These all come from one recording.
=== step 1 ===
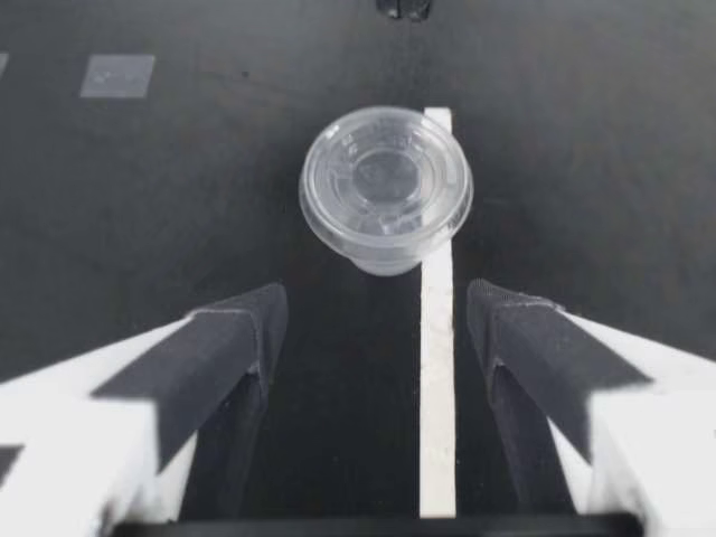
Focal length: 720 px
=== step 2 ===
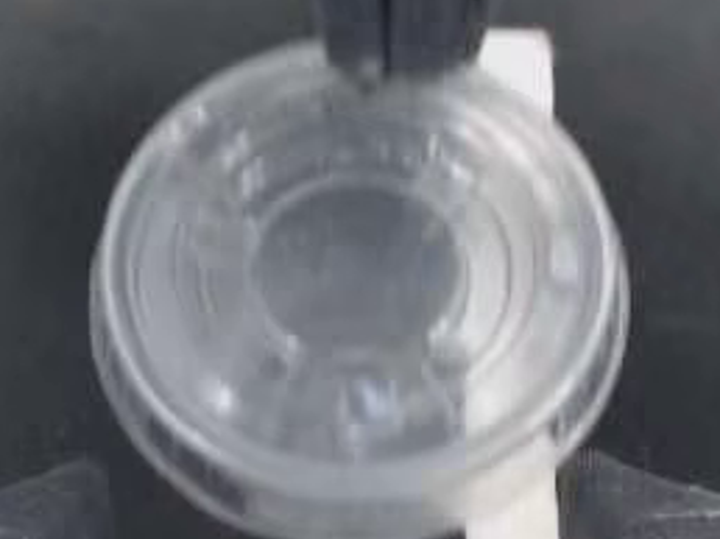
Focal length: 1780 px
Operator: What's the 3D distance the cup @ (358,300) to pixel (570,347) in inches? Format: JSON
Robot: {"answer_in": 0.7}
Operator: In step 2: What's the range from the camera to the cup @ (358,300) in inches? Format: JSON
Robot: {"answer_in": 6.0}
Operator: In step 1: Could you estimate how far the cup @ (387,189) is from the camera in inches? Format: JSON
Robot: {"answer_in": 7.4}
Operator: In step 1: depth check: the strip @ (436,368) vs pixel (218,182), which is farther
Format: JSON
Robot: {"answer": "pixel (218,182)"}
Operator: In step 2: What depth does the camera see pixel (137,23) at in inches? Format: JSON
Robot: {"answer_in": 8.0}
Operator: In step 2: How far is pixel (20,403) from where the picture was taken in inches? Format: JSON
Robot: {"answer_in": 7.1}
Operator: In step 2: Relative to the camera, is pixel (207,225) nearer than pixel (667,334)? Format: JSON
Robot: {"answer": true}
